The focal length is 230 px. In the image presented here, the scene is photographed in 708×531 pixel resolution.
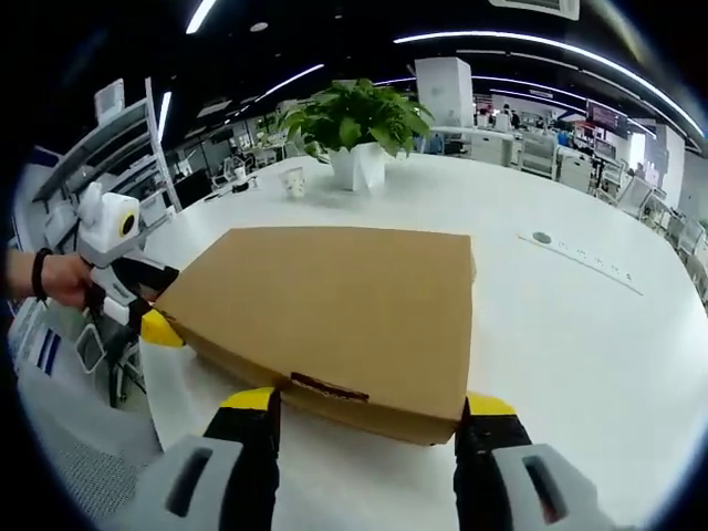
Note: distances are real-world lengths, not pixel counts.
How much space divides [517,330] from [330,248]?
0.204 meters

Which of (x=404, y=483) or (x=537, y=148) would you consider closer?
(x=404, y=483)

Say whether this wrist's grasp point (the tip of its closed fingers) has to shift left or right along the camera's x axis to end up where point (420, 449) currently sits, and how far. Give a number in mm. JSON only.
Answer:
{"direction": "right", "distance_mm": 30}

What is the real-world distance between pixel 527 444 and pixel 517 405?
12.8cm

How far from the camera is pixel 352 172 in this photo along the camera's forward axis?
0.542 meters

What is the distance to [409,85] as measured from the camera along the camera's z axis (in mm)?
4076

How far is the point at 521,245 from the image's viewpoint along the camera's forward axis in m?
0.319

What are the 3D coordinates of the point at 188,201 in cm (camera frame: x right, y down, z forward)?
(-171.5, -80.0, 166.5)

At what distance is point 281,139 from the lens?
4.377 m

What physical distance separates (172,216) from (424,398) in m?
1.417

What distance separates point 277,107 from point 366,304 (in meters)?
6.989

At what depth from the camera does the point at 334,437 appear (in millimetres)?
156

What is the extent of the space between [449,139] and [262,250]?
4663mm

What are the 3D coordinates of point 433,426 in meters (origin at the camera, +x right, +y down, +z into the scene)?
(0.028, 0.060, 0.083)

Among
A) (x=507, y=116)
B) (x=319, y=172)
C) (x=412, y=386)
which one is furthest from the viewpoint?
(x=507, y=116)

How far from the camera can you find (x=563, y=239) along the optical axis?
0.320 meters

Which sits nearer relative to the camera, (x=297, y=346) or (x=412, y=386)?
(x=412, y=386)

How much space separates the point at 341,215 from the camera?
47.1 centimetres

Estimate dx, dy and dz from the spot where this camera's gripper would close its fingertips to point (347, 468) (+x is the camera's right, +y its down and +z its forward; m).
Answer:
(-0.025, 0.082, 0.007)

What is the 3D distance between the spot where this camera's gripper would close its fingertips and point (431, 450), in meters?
0.080

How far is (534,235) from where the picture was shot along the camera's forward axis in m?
0.338

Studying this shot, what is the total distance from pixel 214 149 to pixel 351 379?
22.524 ft

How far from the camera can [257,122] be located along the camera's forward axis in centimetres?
462.1

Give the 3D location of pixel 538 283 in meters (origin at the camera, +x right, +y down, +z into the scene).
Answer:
(0.229, -0.001, 0.250)

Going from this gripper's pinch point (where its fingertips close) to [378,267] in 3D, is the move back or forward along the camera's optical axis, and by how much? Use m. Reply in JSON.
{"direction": "forward", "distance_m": 0.024}

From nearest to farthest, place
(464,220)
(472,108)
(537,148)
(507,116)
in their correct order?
1. (464,220)
2. (537,148)
3. (507,116)
4. (472,108)

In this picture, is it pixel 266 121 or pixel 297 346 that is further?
pixel 266 121
